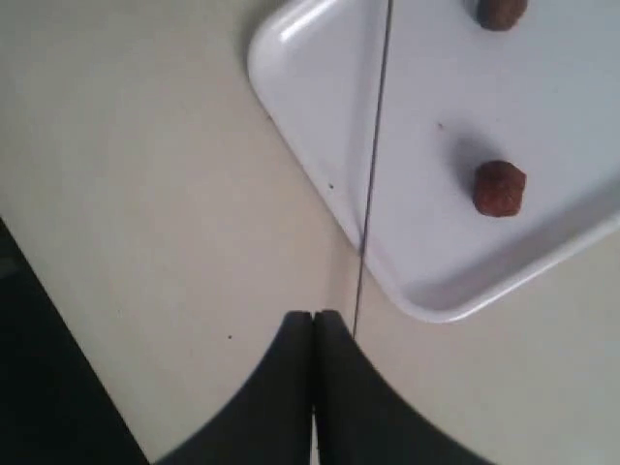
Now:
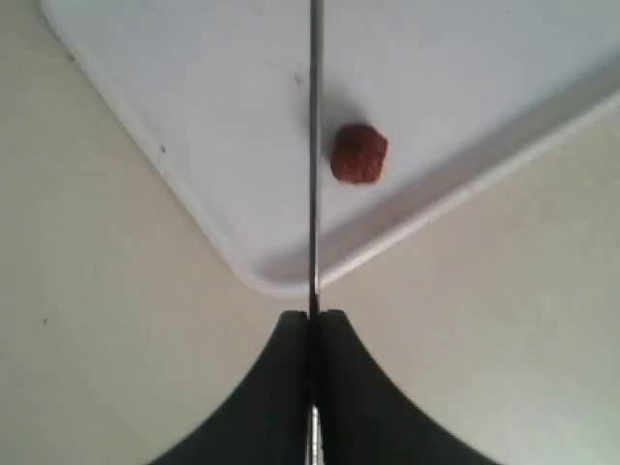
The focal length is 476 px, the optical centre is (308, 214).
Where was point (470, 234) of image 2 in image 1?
[614, 271]
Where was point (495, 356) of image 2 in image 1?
out of view
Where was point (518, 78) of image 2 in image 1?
out of view
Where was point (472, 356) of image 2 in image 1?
out of view
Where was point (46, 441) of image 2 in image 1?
hidden
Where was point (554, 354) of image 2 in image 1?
out of view
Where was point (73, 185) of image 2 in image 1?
[260, 219]
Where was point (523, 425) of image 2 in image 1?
out of view
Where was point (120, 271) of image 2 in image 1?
[289, 290]
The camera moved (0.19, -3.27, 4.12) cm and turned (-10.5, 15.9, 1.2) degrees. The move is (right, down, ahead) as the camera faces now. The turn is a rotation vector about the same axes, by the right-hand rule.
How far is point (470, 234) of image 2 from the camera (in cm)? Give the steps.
Match in image 1: (614, 271)
Lens distortion: small
With the camera's turn undone = (614, 271) rotated by (10.5, -15.9, -1.2) degrees = (451, 177)
Shift in y = 177 - 234 = -57 px
Pixels from centre = 177 - 214 = -37 px
Depth = (focal length * move down - pixels from centre * move ahead) / shift = (476 * (-3.27) - (-37) * 4.12) / (-57) = (-1556.52 - (-152.44)) / (-57) = -1404.08 / (-57) = 24.6 cm
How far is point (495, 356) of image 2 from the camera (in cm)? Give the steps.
Match in image 1: out of view, so can't triangulate
Depth ≈ 25.4 cm
